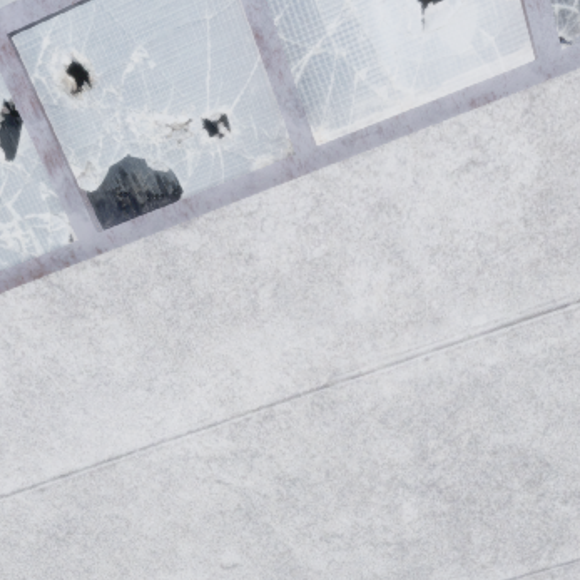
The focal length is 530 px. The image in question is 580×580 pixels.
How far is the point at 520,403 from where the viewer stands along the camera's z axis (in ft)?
8.20

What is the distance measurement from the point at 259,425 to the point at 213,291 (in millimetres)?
701

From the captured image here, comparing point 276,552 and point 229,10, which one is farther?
point 229,10

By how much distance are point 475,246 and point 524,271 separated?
25 centimetres

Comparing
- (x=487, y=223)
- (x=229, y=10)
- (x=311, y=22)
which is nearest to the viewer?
(x=487, y=223)

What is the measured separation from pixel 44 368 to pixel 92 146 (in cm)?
1096

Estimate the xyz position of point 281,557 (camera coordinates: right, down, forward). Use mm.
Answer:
(-41, 1429, 2721)

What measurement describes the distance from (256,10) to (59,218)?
329 inches

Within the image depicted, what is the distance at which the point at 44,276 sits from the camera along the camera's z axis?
2584 millimetres

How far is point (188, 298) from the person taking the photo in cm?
255

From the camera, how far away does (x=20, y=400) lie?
2693 mm

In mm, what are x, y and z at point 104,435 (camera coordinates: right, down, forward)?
(-933, 747, 2688)

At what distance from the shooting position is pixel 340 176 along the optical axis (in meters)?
2.41

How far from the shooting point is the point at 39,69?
1038 cm

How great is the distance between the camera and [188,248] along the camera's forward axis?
8.24 ft

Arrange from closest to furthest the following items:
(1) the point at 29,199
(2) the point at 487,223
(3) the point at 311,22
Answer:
(2) the point at 487,223, (1) the point at 29,199, (3) the point at 311,22

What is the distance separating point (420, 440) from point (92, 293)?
1734 mm

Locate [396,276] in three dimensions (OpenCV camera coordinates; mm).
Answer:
(496, -50, 2455)

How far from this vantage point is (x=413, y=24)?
14.7 m

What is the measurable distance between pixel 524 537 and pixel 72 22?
843 centimetres

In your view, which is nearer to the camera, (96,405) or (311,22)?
(96,405)

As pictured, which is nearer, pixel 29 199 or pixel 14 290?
pixel 14 290

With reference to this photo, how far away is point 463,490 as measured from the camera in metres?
2.59
